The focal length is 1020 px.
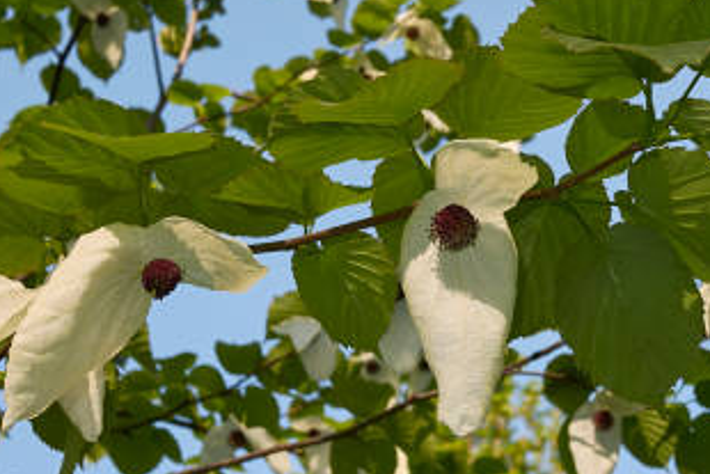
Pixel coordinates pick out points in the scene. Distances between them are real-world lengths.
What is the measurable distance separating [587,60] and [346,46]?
229 cm

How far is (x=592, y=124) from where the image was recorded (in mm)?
749

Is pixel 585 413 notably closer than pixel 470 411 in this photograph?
No

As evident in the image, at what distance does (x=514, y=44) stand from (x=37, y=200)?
0.38 m

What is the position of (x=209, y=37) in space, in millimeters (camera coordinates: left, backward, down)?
(520, -3808, -719)

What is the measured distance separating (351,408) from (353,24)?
123cm

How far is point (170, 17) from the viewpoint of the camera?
10.7 feet

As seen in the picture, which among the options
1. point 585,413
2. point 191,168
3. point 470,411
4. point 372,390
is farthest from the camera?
point 372,390

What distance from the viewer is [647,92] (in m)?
0.69

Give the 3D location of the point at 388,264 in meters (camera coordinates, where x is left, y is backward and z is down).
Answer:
(-0.03, -0.84, 0.02)

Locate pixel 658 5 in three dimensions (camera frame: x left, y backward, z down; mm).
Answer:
(-192, -639, -147)

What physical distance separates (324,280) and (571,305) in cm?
22

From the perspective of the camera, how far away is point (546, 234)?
0.78 metres

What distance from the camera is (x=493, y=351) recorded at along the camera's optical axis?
2.10 feet

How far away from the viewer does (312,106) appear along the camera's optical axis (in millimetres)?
701

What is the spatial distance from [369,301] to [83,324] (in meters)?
0.25

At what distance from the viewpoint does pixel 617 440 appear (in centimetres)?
154

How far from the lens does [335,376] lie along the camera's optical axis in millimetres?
2009

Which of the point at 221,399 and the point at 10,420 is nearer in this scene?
the point at 10,420

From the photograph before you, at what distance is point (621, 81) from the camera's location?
690 mm

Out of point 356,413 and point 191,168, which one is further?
point 356,413

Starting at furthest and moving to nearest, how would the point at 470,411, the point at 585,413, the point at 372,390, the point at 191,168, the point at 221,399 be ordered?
1. the point at 221,399
2. the point at 372,390
3. the point at 585,413
4. the point at 191,168
5. the point at 470,411

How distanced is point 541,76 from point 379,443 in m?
1.43
